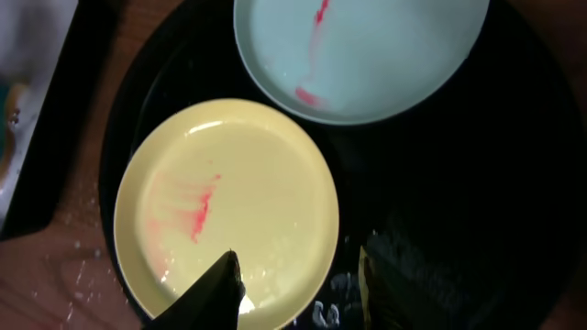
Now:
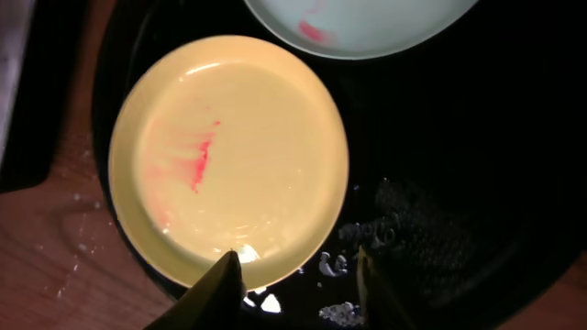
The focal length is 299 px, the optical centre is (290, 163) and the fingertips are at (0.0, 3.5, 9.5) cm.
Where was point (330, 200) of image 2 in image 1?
[323, 252]
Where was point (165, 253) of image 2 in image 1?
[162, 302]
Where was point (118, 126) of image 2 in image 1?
[125, 177]
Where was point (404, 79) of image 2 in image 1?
[390, 141]
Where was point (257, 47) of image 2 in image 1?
[256, 109]
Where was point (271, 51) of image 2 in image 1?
[268, 113]
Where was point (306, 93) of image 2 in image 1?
[300, 151]
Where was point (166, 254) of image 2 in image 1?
[163, 303]
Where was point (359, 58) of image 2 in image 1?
[351, 122]
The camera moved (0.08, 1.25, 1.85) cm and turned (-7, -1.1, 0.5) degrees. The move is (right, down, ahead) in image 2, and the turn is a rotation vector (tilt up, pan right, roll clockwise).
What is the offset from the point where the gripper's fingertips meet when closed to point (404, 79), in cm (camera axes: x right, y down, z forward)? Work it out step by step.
In image 1: (390, 141)
Lens distortion: small
Corrected for the turn = (390, 141) rotated by (7, 1.1, -0.5) degrees = (398, 103)
Parallax in y = 103 − 79 = 24 px
Pixels from centre = 103 − 163 = -60 px
Depth = (focal length × move down − pixels from centre × move ahead) ÷ parallax = (299 × 1.25 − (-60) × 1.85) ÷ 24 = (373.75 − (-111)) ÷ 24 = 484.75 ÷ 24 = 20.2 cm
Right of the camera = (x − centre x) × depth ÷ focal length = (404 − 290) × 20.2 ÷ 299 = 7.7 cm
Down from the camera = (y − centre y) × depth ÷ focal length = (79 − 163) × 20.2 ÷ 299 = -5.7 cm
Offset = (right, down, depth) − fingertips = (7.7, -5.7, 20.2) − (0.0, 3.5, 9.5) = (7.7, -9.2, 10.7) cm
If I closed now, would that point be between the fingertips? no
